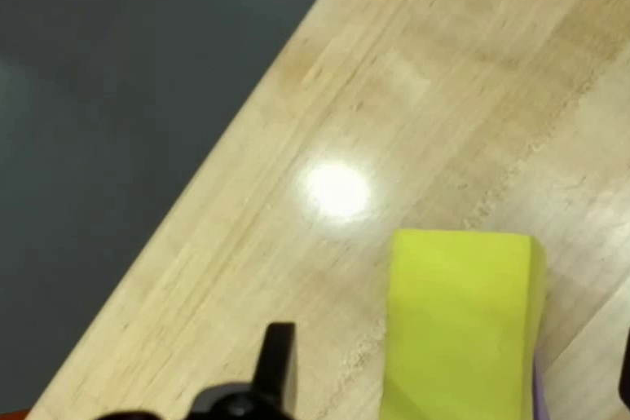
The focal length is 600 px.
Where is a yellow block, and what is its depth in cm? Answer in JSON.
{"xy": [465, 294], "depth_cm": 15.7}
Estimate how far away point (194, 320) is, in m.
0.284
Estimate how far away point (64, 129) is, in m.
1.805
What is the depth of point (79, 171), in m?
1.760
